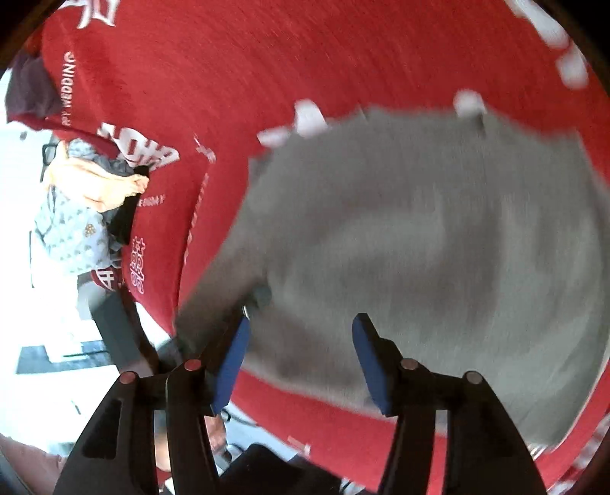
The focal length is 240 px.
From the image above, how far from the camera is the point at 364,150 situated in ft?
0.688

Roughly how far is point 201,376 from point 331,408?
0.709 feet

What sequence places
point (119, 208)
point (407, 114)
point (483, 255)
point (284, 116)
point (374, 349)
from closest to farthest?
point (374, 349) < point (483, 255) < point (407, 114) < point (284, 116) < point (119, 208)

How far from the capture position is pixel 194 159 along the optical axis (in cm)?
47.4

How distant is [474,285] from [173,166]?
691 mm

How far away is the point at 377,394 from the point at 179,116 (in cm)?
45.8

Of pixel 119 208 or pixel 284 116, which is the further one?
pixel 119 208

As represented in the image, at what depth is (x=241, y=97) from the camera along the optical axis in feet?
0.787

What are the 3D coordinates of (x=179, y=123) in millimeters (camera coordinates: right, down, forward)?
(-223, -255, 346)

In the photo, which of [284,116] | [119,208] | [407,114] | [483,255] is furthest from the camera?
[119,208]

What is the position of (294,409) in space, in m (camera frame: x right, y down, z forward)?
(-0.005, 0.194, 0.256)

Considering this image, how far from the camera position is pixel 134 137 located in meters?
0.421

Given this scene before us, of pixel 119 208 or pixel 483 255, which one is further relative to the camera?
pixel 119 208

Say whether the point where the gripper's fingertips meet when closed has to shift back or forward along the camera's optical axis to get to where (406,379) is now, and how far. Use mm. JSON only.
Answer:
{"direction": "back", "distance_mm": 60}

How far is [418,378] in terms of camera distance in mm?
68

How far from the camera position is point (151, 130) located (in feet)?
1.293

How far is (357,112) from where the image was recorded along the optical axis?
21.8 centimetres

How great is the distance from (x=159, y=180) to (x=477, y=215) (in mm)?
744

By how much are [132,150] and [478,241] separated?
748 mm

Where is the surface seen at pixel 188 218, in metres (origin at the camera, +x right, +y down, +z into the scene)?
(-0.240, -0.088, 0.470)

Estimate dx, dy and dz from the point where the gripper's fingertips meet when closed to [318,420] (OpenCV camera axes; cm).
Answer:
(2.3, 16.1, 10.7)

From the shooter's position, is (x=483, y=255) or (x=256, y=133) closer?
(x=483, y=255)

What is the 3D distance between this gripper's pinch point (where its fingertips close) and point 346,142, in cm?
19.1

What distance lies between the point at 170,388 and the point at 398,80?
26.1 centimetres

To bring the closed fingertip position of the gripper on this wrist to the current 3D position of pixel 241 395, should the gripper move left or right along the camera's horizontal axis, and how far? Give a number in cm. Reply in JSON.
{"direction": "left", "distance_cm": 8.9}

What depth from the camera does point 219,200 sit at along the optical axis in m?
0.386

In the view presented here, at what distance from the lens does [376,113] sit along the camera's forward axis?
205mm
